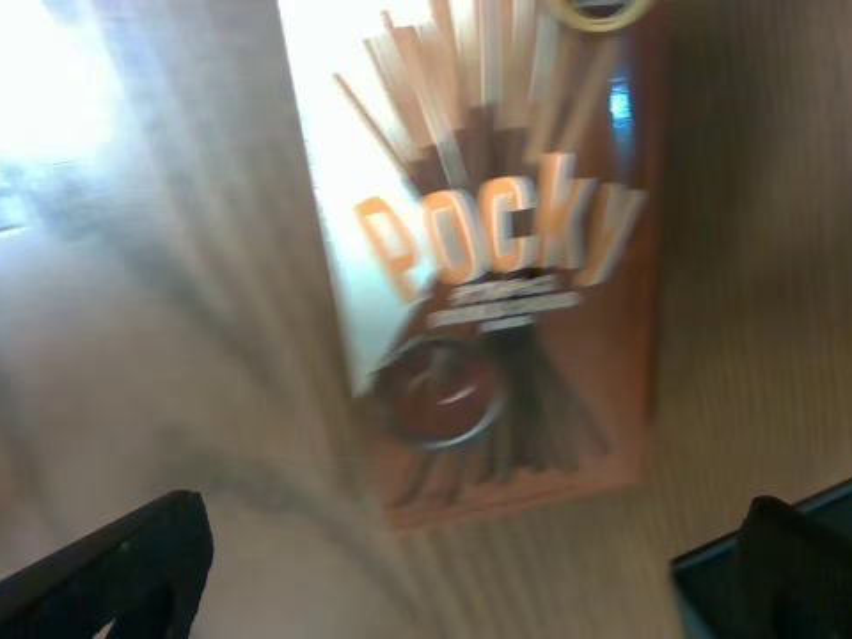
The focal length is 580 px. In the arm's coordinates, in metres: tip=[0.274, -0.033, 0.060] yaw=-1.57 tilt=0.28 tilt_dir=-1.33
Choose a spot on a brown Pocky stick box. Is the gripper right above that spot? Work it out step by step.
Brown Pocky stick box: pixel (478, 100)
Where the gripper would land: (411, 384)
Offset right in the picture: about 0.015 m
Offset up in the picture: about 0.065 m
Picture right, in the arm's axes = (cos(yaw), sin(yaw)) = (cos(-1.57), sin(-1.57)) = (0.001, -1.000)
Picture up, in the arm's axes = (-sin(yaw), cos(yaw)) = (1.000, 0.001)
Move = offset right * picture right + offset up * picture up = 0.015 * (0.001, -1.000) + 0.065 * (1.000, 0.001) = (0.065, -0.015) m
Target = tip + move = (0.274, -0.033) + (0.065, -0.015) = (0.339, -0.048) m
Length of the move = sqrt(0.065^2 + (-0.015)^2) = 0.067 m
Lined up (within 0.02 m)? 0.067 >= 0.02, so no
